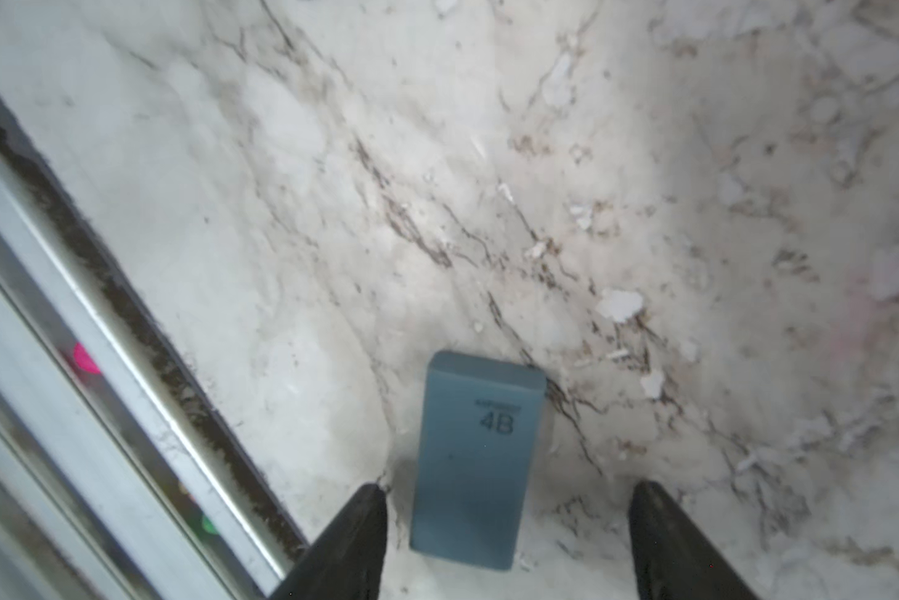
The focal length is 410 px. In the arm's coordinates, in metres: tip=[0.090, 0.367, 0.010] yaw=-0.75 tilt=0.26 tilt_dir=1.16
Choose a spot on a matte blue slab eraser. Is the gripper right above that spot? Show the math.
Matte blue slab eraser: at (480, 440)
Spot straight below the gripper: (499, 511)
Error right in the picture ~ -0.004 m
Error up in the picture ~ 0.020 m
Picture right, in the arm's axes = (cos(yaw), sin(yaw)) = (cos(-0.75), sin(-0.75)) = (0.732, -0.682)
Picture up, in the arm's axes = (-sin(yaw), cos(yaw)) = (0.682, 0.732)
Move = error right * picture right + error up * picture up = -0.004 * (0.732, -0.682) + 0.020 * (0.682, 0.732) = (0.011, 0.017) m
New position = tip + move = (0.090, 0.367) + (0.011, 0.017) = (0.101, 0.384) m
Length of the move = sqrt(0.011**2 + 0.017**2) = 0.02025 m
Lined up (within 0.02 m)? 0.02025 >= 0.02, so no
